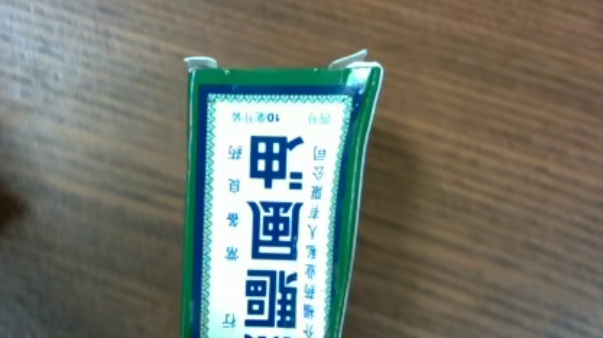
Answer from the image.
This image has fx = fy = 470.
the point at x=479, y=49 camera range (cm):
11.3
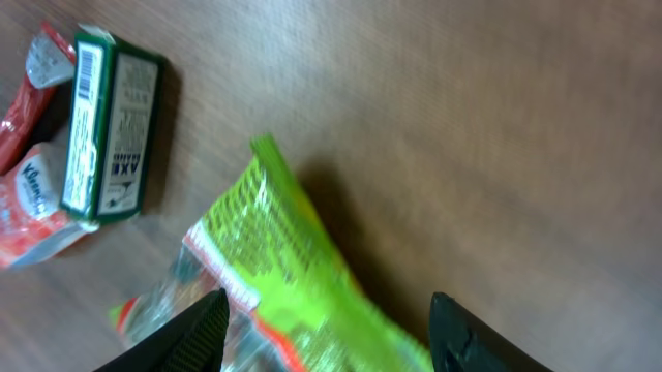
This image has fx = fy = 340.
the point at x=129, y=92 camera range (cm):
17.0
